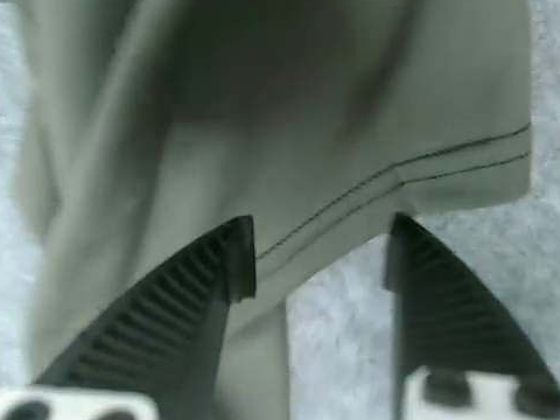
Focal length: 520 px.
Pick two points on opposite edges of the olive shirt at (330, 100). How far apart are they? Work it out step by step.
True size ≈ 17.9 cm
Endpoints: (27, 119), (530, 88)
Apparent size = √((530 − 27)² + (119 − 88)²) = 504 px
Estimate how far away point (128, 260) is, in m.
0.191
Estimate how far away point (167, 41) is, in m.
0.169
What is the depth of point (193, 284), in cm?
10.6
